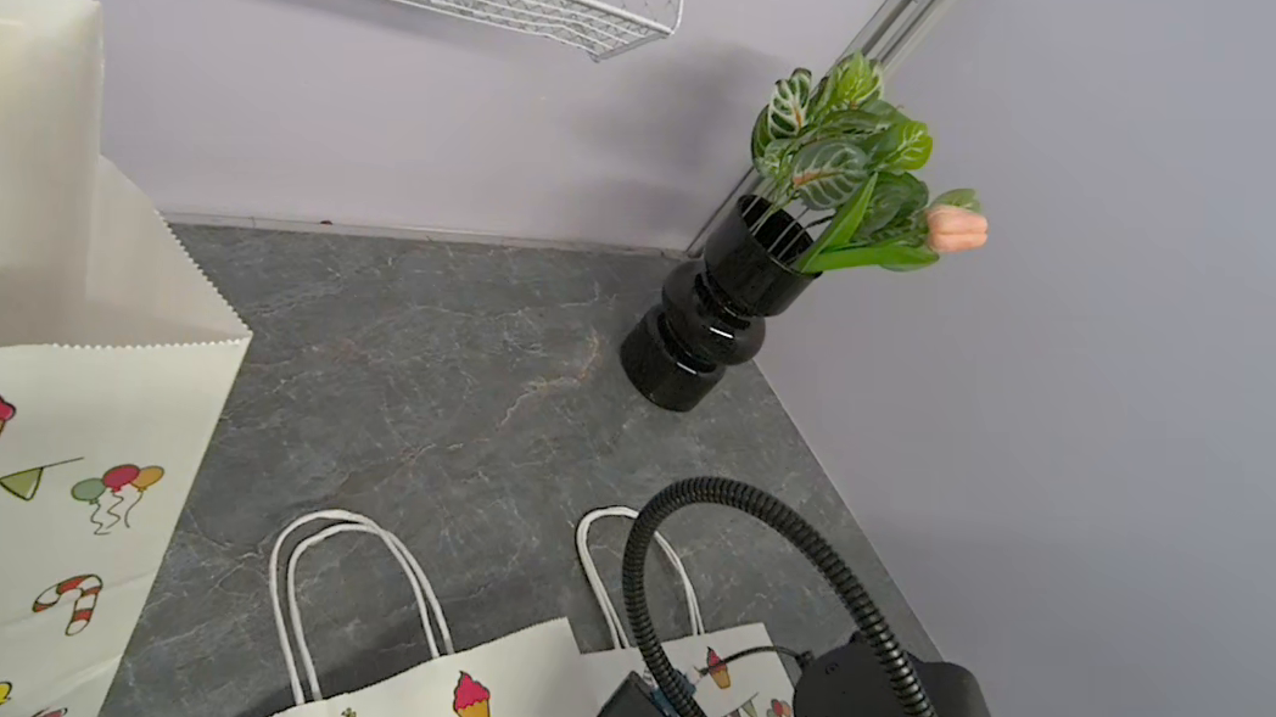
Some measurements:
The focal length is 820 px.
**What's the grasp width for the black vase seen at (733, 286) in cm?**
9.6 cm

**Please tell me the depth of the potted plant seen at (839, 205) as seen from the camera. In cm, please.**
65.6 cm

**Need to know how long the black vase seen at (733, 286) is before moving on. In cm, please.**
19.5 cm

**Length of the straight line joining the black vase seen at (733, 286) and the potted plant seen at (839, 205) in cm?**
10.3 cm

